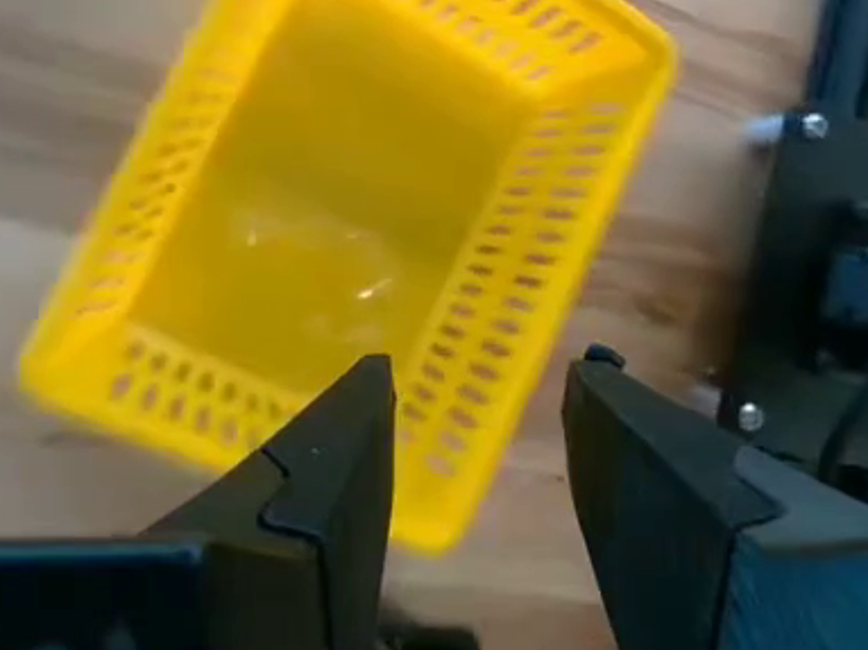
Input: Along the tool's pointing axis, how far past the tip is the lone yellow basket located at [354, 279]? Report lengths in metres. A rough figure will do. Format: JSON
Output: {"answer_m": 0.12}
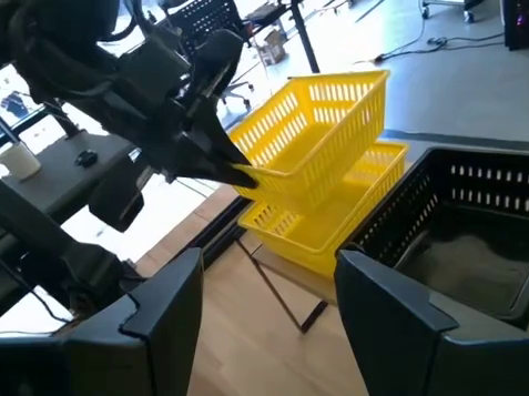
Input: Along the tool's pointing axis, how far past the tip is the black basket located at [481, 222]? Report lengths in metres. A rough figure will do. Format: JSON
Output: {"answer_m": 0.20}
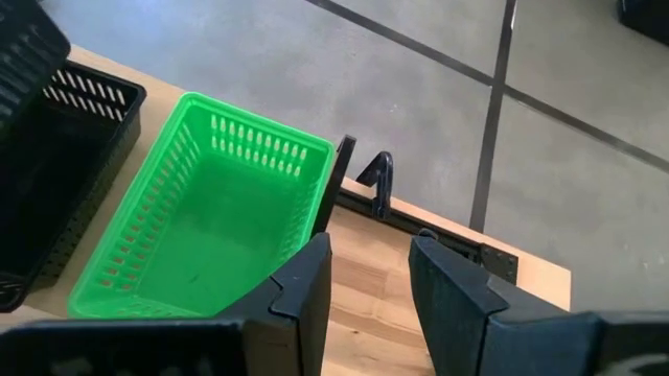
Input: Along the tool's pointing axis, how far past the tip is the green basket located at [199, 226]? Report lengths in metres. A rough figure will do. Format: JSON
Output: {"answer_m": 0.14}
